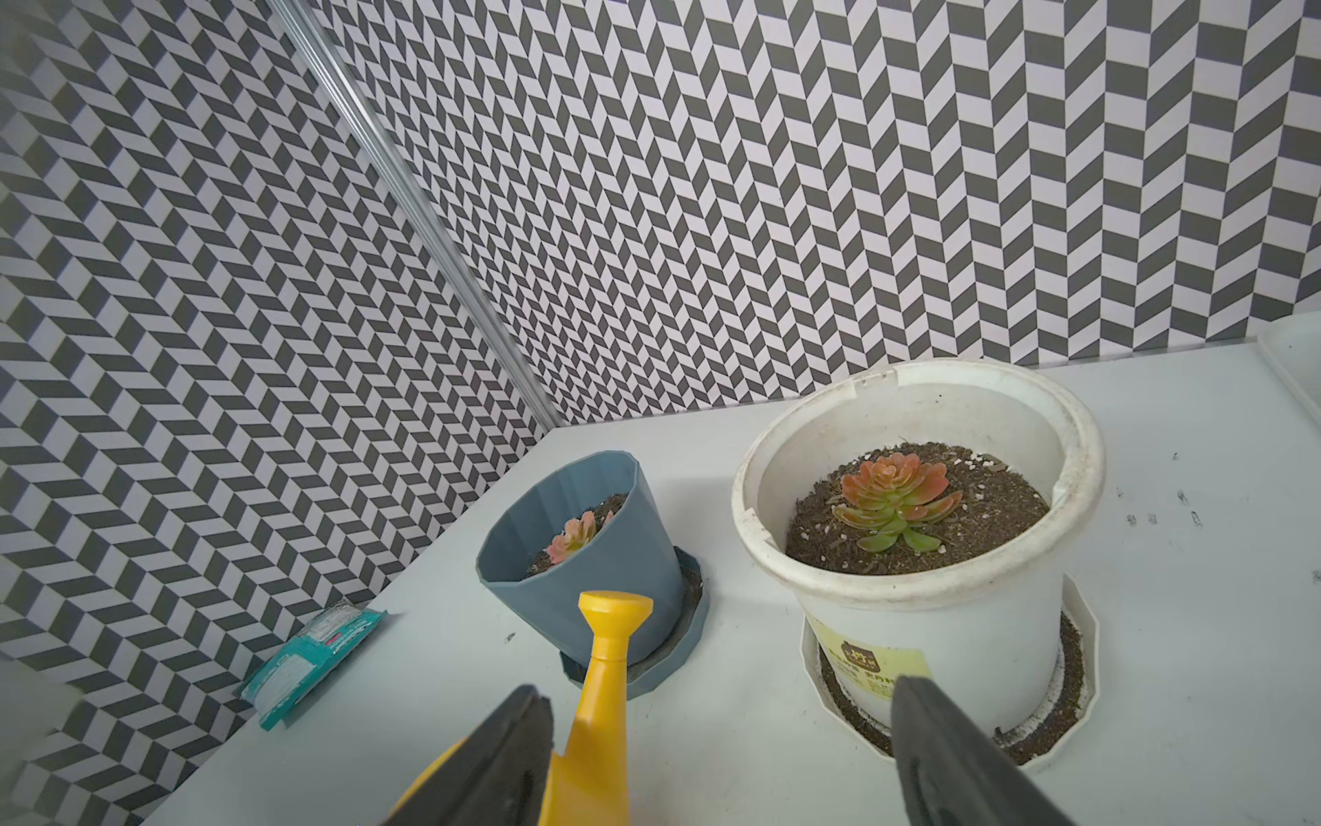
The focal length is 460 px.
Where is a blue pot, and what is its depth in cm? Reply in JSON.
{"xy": [626, 560], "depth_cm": 31.7}
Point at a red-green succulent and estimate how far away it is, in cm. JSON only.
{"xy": [892, 489], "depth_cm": 25.1}
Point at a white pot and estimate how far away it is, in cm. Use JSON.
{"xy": [960, 623], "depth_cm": 18.0}
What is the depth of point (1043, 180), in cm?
38.7
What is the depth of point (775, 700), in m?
0.308
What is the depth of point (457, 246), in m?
0.764
